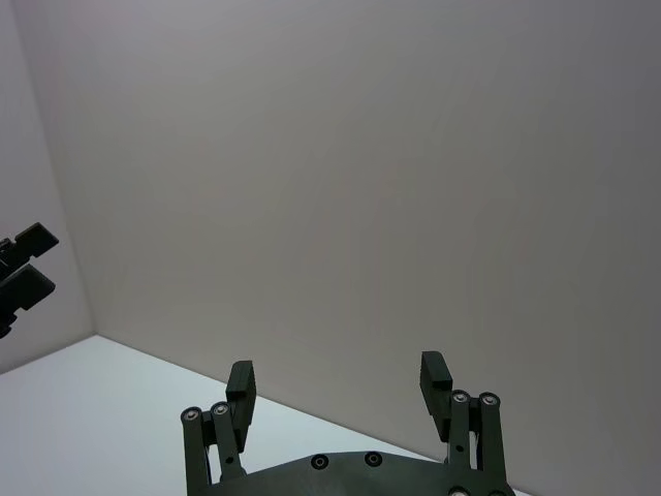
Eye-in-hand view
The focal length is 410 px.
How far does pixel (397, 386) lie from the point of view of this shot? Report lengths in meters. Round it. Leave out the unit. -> 0.46
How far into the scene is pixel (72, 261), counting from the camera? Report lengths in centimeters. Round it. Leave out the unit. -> 84
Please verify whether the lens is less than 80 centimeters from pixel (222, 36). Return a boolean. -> true
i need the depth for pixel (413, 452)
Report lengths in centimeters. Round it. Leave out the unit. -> 47
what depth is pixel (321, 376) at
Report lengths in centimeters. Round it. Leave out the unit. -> 53
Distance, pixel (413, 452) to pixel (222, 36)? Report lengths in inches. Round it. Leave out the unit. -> 21
